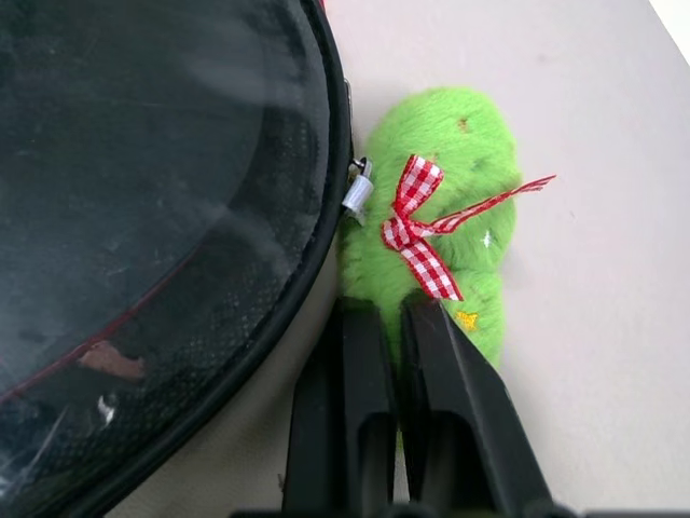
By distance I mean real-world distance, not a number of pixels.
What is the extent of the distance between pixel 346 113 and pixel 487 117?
3.6cm

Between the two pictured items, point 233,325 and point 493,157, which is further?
point 493,157

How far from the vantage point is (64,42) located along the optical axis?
84 mm

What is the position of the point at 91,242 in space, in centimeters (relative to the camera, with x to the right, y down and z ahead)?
(-4.3, -0.3, 7.3)

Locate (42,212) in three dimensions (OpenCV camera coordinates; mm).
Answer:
(-51, -8, 72)

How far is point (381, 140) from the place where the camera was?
3.99 inches

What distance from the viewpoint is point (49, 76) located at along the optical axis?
0.081 meters

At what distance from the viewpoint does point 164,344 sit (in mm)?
70

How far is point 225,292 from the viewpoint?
0.075 metres

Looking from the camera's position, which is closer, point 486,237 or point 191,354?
point 191,354

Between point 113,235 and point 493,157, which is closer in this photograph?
point 113,235

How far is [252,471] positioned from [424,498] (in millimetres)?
33

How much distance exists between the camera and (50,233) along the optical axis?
71mm

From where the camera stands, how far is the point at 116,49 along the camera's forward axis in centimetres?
8.7

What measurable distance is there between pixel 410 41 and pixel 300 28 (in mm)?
52

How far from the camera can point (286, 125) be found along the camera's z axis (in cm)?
9.0

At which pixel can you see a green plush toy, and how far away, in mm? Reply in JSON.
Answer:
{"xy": [454, 215], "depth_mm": 96}
